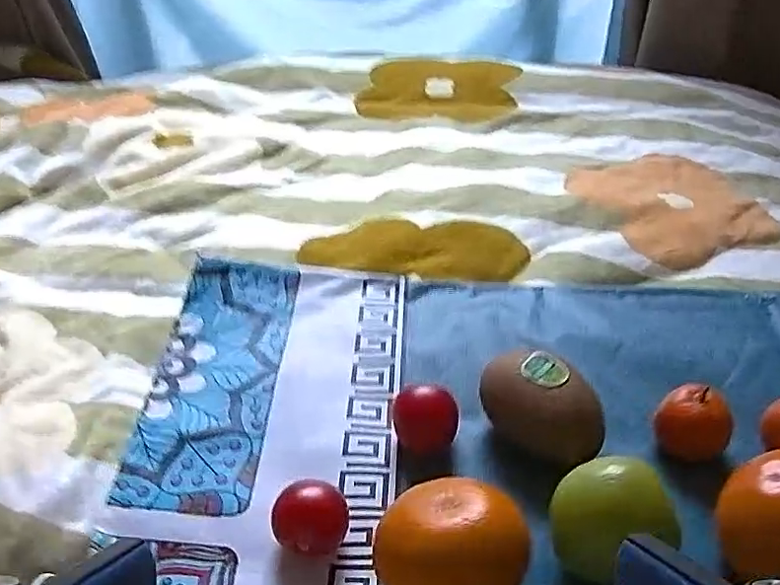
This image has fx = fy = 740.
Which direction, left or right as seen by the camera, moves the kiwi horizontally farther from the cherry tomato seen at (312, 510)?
right
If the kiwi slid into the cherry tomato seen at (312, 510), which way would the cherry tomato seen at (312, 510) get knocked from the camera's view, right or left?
left
